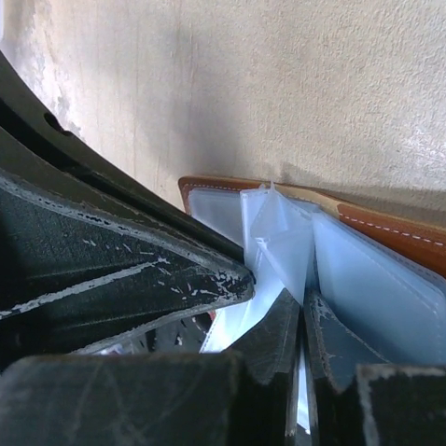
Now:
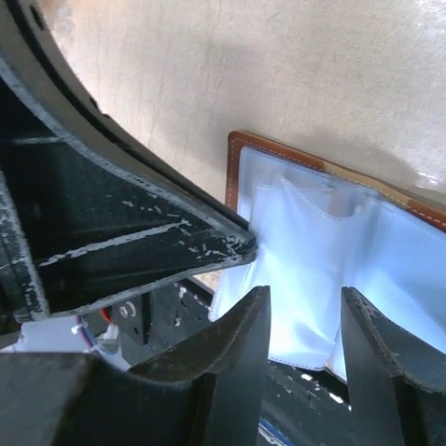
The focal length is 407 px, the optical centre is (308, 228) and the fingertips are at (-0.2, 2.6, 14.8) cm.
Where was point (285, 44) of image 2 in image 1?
[262, 22]
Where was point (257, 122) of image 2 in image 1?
[237, 128]
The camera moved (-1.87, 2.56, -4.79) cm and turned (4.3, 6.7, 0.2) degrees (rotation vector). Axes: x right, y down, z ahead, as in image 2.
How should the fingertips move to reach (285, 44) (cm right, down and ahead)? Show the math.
Match in image 1: (262, 22)
Lens distortion: small
With the camera's turn undone = (262, 22) rotated by (-4.3, -6.7, -0.2) degrees = (215, 56)
Disparity in x = 215 − 285 = -70 px
Pixels from centre = 215 − 308 = -93 px
Depth = (focal length × move right − pixels from centre × move ahead) / disparity = (407 × (-1.87) − (-93) × (-4.79)) / (-70) = (-761.09 − 445.47) / (-70) = -1206.56 / (-70) = 17.2 cm
Right of the camera = (x − centre x) × depth / focal length = (285 − 308) × 17.2 / 407 = -1.0 cm
Down from the camera = (y − centre y) × depth / focal length = (44 − 228) × 17.2 / 407 = -7.8 cm
Offset = (right, down, depth) − fingertips = (-1.0, -7.8, 17.2) − (-0.2, 2.6, 14.8) = (-0.8, -10.4, 2.4) cm
Would the fingertips close on that exact spot? no
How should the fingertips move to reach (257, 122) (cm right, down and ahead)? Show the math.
Match in image 1: (237, 128)
Lens distortion: small
With the camera's turn undone = (237, 128) rotated by (-4.3, -6.7, -0.2) degrees = (188, 158)
Disparity in x = 188 − 257 = -69 px
Pixels from centre = 188 − 308 = -120 px
Depth = (focal length × move right − pixels from centre × move ahead) / disparity = (407 × (-1.87) − (-120) × (-4.79)) / (-69) = (-761.09 − 574.8) / (-69) = -1335.89 / (-69) = 19.4 cm
Right of the camera = (x − centre x) × depth / focal length = (257 − 308) × 19.4 / 407 = -2.4 cm
Down from the camera = (y − centre y) × depth / focal length = (122 − 228) × 19.4 / 407 = -5.1 cm
Offset = (right, down, depth) − fingertips = (-2.4, -5.1, 19.4) − (-0.2, 2.6, 14.8) = (-2.2, -7.7, 4.6) cm
Would the fingertips close on that exact spot? no
